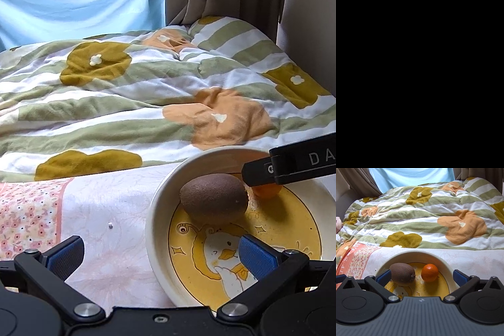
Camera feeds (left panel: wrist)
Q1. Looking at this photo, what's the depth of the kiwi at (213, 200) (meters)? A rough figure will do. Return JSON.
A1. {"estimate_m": 0.22}

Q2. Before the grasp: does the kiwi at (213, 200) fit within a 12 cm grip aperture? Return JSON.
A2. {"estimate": true}

